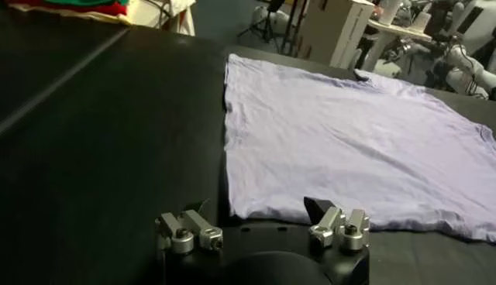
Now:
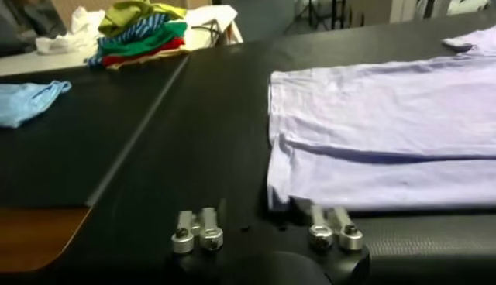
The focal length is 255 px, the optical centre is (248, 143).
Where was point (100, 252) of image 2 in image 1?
out of view
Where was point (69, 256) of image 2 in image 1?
out of view
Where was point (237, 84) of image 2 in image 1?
[176, 80]
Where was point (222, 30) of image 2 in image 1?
[173, 13]
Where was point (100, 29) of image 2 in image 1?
out of view
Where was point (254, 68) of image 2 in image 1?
[199, 68]
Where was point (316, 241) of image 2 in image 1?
on the gripper
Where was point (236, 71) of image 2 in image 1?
[178, 65]
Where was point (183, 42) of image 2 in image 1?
[124, 12]
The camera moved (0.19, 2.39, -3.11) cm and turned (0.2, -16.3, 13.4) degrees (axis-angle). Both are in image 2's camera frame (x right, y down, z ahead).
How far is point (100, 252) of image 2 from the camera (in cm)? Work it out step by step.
Match in image 1: out of view, so can't triangulate
Depth by eye ≈ 24.1 cm
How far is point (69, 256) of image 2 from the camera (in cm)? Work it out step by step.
Match in image 1: out of view, so can't triangulate
Depth by eye ≈ 24.2 cm
